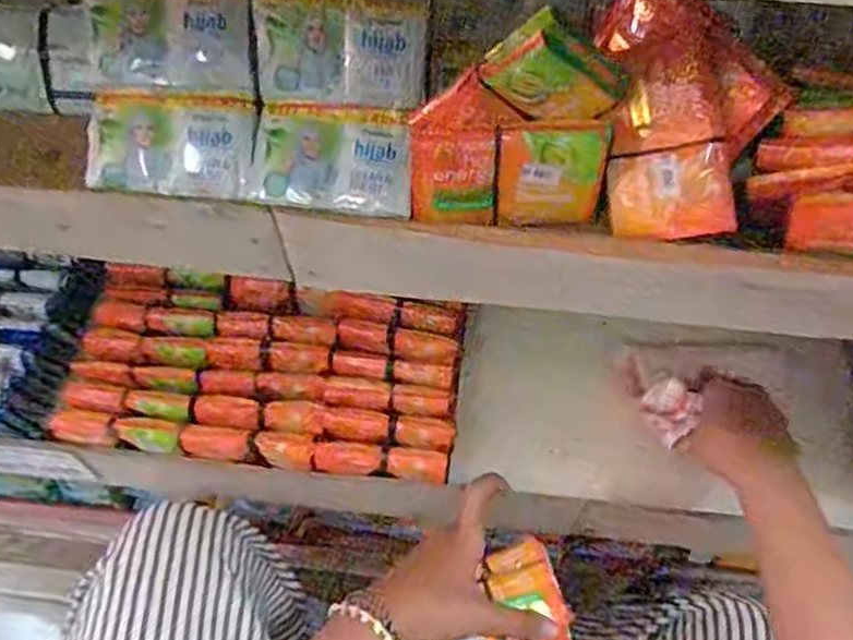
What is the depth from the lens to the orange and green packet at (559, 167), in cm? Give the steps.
Opposite edges: (497, 167), (606, 167)
Real size across the view ~ 5.7 cm
Apparent size = 606 - 497 = 109 px
Focal length ~ 690 px
Distance from the camera = focal length * real size / apparent size = 690 * 5.7 / 109 = 36.1 cm
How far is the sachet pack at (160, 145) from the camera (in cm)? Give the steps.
Opposite edges: (87, 137), (254, 150)
Real size across the view ~ 9.2 cm
Apparent size = sqrt((254 - 87)**2 + (150 - 137)**2) = 168 px
Distance from the camera = focal length * real size / apparent size = 690 * 9.2 / 168 = 37.8 cm
